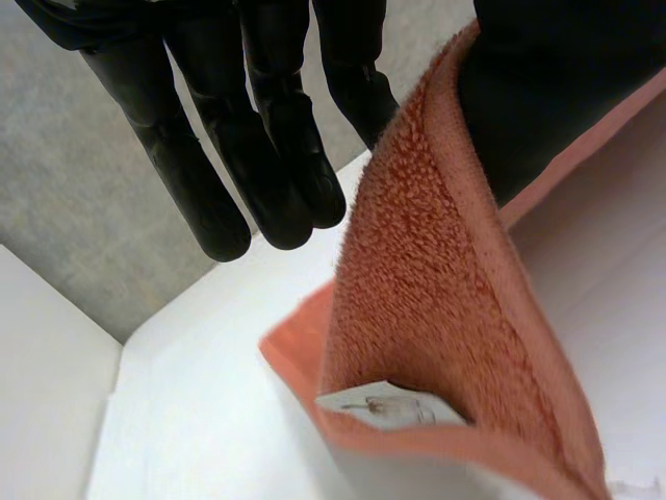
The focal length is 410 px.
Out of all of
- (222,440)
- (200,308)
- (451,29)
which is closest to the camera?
(222,440)

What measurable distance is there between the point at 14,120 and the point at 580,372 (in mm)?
724

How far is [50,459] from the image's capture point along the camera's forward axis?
1.345 ft

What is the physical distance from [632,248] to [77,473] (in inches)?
21.52

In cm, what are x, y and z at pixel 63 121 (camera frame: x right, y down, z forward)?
(-39.2, -19.2, 58.7)

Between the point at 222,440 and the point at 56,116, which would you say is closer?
the point at 222,440

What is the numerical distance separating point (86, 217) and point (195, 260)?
0.586ft

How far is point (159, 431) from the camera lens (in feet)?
1.364

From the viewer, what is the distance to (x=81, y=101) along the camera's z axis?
1.929 feet

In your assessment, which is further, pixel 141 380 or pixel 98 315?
pixel 98 315

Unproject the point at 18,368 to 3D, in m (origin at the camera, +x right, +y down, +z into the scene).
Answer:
(-0.358, 0.130, 0.459)

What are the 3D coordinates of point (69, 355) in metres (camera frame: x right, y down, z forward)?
(-0.359, 0.139, 0.549)

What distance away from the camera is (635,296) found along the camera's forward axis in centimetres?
25.2

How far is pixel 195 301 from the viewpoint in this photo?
0.649 m

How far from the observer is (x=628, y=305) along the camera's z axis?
0.823ft

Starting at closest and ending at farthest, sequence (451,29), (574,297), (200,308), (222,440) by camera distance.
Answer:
(574,297) < (222,440) < (200,308) < (451,29)

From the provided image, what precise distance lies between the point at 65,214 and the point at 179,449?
0.438 metres

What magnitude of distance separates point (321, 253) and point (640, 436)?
378 mm

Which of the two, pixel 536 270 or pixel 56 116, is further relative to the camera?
pixel 56 116

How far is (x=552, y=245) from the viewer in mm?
321

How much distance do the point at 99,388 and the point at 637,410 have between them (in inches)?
23.51

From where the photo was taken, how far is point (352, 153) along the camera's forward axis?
76.1 centimetres

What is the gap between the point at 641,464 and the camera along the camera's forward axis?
7.53 inches
